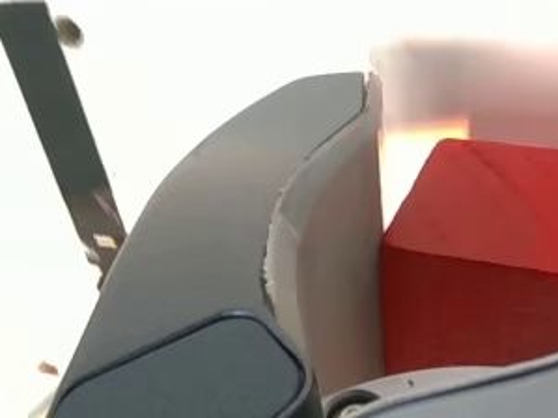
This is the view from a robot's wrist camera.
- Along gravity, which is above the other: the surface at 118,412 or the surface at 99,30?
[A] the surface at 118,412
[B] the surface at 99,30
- [A] the surface at 118,412
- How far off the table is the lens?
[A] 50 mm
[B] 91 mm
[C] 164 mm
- [C] 164 mm
